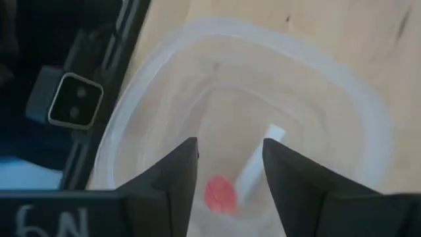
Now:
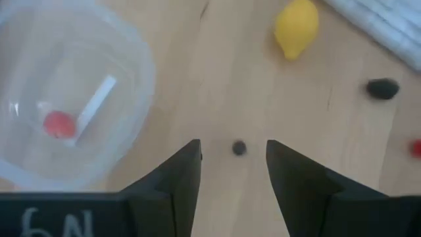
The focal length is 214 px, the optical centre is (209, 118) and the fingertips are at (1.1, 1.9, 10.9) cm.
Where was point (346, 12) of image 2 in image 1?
out of view
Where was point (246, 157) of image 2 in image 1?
out of view
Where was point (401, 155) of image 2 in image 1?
out of view
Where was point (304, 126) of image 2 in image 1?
out of view
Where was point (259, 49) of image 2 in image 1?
out of view
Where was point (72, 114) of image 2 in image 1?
[229, 179]
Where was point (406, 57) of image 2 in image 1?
out of view
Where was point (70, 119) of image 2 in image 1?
[228, 185]
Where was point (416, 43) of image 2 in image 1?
out of view
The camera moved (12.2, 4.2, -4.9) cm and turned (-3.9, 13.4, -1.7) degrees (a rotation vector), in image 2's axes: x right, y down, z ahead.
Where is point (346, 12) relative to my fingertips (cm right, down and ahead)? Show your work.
In image 1: out of view, so can't triangulate
Depth ≈ 23.6 cm
Right of the camera ≈ 15.4 cm
Down from the camera ≈ -11.9 cm
From the fingertips = (right, down, depth) - fingertips = (15.4, -11.9, 23.6) - (1.1, 1.9, 10.9) = (14.3, -13.8, 12.7) cm
Would the fingertips close on that exact spot? no
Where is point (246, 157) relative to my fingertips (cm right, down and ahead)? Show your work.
In image 1: out of view, so can't triangulate
Depth ≈ 23.1 cm
Right of the camera = (x - centre x) · depth / focal length = (246 - 209) · 23.1 / 214 = 4.0 cm
Down from the camera = (y - centre y) · depth / focal length = (157 - 118) · 23.1 / 214 = 4.2 cm
From the fingertips = (right, down, depth) - fingertips = (4.0, 4.2, 23.1) - (1.1, 1.9, 10.9) = (2.9, 2.3, 12.2) cm
Would the fingertips close on that exact spot? no
